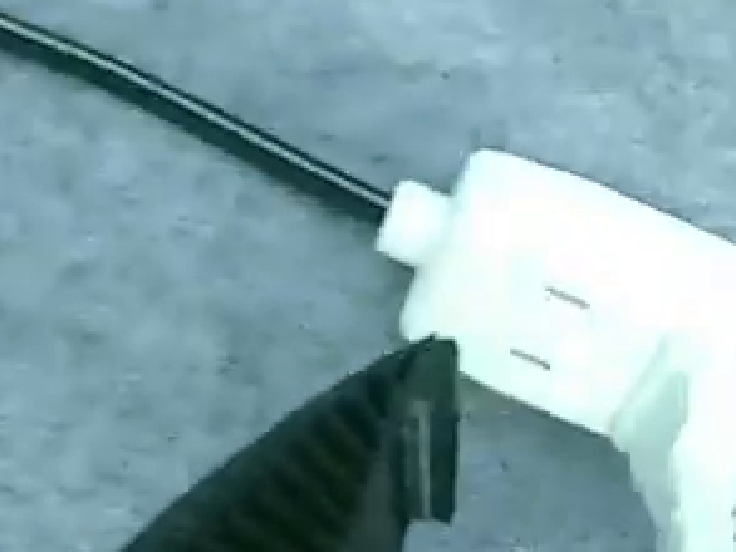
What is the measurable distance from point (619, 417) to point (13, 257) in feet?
0.304

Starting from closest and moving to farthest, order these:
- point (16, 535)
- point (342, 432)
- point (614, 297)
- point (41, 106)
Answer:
point (342, 432) → point (614, 297) → point (41, 106) → point (16, 535)

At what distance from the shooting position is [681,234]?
0.465 ft

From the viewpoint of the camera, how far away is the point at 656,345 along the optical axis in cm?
14.2

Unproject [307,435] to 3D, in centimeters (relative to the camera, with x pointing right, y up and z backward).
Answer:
(-0.5, -1.5, -11.0)

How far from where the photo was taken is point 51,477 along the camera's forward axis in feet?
0.665

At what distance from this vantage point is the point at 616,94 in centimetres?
15.2

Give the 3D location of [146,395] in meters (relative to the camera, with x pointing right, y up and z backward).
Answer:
(-0.035, -0.019, -0.191)

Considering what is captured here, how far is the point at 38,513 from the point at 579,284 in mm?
112

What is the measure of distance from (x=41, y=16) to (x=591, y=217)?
77 millimetres

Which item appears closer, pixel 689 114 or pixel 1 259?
pixel 689 114

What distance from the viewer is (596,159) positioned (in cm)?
15.8

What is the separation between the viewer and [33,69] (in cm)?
16.0

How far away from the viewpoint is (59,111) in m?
0.163

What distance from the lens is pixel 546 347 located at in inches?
5.66

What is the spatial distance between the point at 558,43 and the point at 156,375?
0.276 ft

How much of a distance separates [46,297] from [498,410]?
7.2 centimetres

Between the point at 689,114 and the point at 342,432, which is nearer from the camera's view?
the point at 342,432

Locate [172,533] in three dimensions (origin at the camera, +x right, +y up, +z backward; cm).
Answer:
(-1.6, -2.1, -9.9)

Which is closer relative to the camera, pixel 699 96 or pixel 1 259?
pixel 699 96

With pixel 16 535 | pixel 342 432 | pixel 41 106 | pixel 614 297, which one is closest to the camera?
pixel 342 432

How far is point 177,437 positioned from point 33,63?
0.220 ft

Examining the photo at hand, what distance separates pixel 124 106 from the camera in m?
0.162
